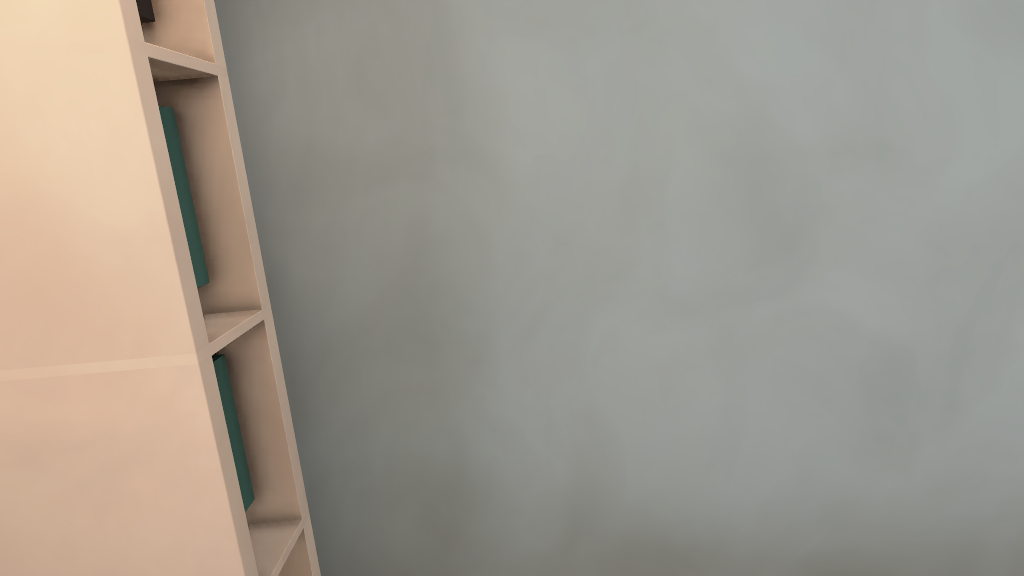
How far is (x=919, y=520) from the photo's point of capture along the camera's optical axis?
4.699ft

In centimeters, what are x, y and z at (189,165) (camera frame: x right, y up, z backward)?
(-56.3, 21.4, -102.7)

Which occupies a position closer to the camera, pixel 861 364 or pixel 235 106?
pixel 235 106

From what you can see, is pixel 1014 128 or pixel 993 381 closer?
pixel 1014 128

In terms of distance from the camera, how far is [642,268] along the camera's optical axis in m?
1.283

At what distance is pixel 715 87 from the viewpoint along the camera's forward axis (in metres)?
1.201

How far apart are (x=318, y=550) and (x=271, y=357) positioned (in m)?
0.600

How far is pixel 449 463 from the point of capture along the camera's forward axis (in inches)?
54.41

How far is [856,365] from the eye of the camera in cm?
134.0

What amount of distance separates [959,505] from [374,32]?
1.726 meters

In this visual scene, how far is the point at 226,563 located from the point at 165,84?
31.33 inches

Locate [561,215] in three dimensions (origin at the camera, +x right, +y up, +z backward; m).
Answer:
(0.106, 0.155, -1.255)

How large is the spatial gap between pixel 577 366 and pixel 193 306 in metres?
0.790

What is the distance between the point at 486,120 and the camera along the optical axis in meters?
1.209

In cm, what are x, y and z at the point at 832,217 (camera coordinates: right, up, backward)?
(68.9, 15.1, -126.3)

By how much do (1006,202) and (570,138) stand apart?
94.8cm

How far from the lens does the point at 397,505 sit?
140.5cm

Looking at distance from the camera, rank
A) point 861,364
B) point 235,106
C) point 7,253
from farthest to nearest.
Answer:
point 861,364 > point 235,106 > point 7,253

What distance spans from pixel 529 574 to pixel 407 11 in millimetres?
1311

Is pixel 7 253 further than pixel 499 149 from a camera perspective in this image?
No

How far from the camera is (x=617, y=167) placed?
1.234m

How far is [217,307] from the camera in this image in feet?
3.560

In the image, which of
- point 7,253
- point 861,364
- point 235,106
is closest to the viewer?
point 7,253
